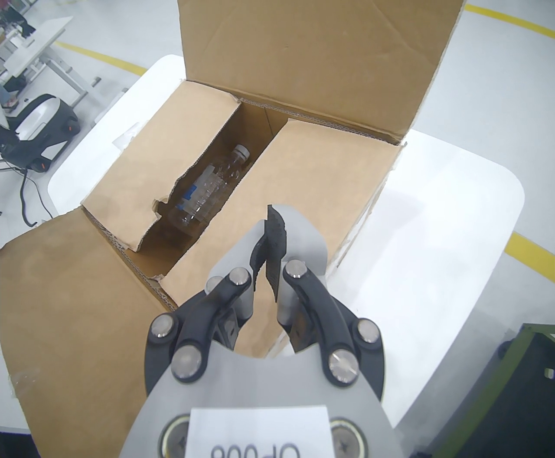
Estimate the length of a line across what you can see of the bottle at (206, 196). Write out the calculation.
Real span ~ 18.3 cm
Edges: (179, 229), (246, 149)
Apparent span = sqrt((246 - 179)**2 + (229 - 149)**2) = 104 px
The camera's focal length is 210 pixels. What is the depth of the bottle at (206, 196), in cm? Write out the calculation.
Distance from the camera = focal length * real span / apparent span = 210 * 18.3 / 104 = 37.0 cm
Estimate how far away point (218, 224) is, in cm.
21.3
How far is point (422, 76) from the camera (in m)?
0.142
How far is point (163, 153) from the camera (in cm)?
26.3
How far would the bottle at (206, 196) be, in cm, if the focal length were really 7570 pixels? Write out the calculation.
Distance from the camera = focal length * real span / apparent span = 7570 * 18.3 / 104 = 1332.0 cm
